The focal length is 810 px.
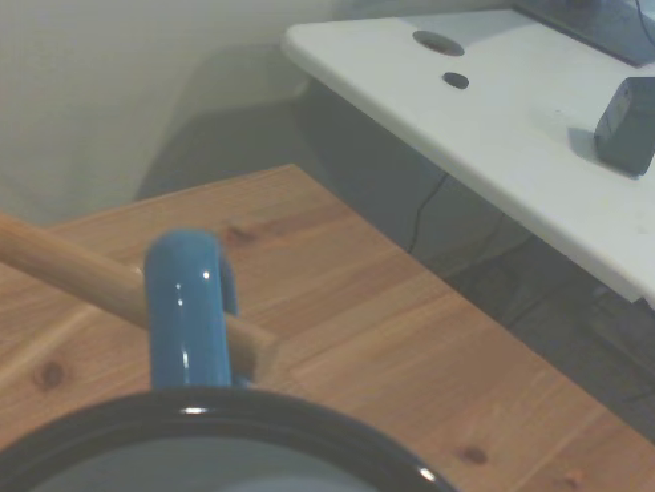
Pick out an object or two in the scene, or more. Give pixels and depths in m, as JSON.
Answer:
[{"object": "wooden peg", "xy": [36, 255], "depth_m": 0.156}]

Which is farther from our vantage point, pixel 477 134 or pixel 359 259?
pixel 477 134

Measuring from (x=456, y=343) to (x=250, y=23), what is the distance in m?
0.565

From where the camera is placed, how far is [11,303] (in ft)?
1.489

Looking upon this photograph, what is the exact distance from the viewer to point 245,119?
41.76 inches

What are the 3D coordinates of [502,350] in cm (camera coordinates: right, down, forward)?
(11.8, 7.1, 56.1)

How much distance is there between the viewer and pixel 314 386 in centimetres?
47.6

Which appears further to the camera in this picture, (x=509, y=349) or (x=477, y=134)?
(x=477, y=134)

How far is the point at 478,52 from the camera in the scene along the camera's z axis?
101.8 centimetres

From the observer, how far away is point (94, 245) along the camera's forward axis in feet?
1.691

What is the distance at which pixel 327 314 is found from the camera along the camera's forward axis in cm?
53.2

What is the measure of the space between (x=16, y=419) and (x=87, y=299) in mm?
276

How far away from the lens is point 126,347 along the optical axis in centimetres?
45.6

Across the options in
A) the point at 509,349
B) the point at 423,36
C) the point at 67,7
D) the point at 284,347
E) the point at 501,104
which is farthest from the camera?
the point at 423,36

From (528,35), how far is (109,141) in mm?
592

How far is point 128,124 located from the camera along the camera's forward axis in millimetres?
921

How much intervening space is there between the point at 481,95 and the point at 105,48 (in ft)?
1.329

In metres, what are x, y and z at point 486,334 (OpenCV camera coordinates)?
(0.109, 0.061, 0.570)
